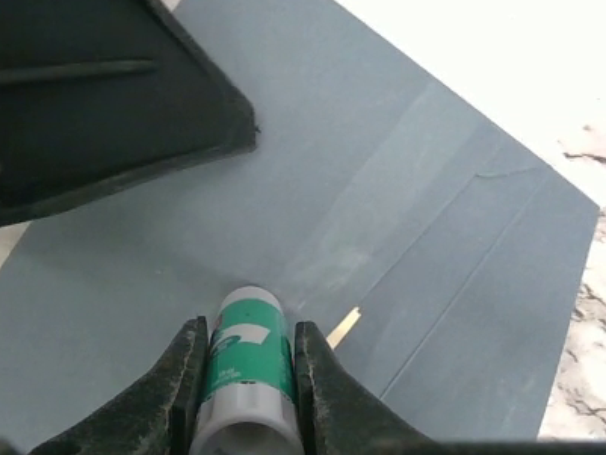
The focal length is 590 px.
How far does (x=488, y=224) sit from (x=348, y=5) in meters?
0.073

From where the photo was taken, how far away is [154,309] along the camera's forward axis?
6.55 inches

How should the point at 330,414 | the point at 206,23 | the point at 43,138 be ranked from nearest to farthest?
the point at 330,414 → the point at 43,138 → the point at 206,23

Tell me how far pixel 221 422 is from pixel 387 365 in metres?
0.088

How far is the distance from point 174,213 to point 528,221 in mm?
101

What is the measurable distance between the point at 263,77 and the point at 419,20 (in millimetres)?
46

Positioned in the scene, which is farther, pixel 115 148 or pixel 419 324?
pixel 419 324

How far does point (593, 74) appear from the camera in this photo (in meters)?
0.171

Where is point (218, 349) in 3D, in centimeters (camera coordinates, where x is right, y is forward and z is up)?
(-1.8, 12.4, -2.6)

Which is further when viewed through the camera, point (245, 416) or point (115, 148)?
point (115, 148)

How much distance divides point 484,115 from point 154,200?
9.5cm

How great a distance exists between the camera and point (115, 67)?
121mm

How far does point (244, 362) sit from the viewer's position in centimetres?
11.2

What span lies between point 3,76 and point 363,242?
0.334 ft

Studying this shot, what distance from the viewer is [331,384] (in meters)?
0.101

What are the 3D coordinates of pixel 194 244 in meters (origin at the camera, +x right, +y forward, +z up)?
(-0.031, 0.166, -0.005)

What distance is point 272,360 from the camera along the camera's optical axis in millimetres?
116

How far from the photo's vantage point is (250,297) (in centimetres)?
15.2

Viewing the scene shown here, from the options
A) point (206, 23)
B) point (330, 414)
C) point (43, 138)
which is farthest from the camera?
point (206, 23)

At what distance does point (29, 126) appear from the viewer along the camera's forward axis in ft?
0.362

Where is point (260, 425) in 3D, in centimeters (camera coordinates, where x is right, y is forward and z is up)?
(-0.7, 9.6, -3.3)

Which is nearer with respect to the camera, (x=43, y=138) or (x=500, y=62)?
(x=43, y=138)

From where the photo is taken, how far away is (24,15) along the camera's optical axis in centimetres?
10.7
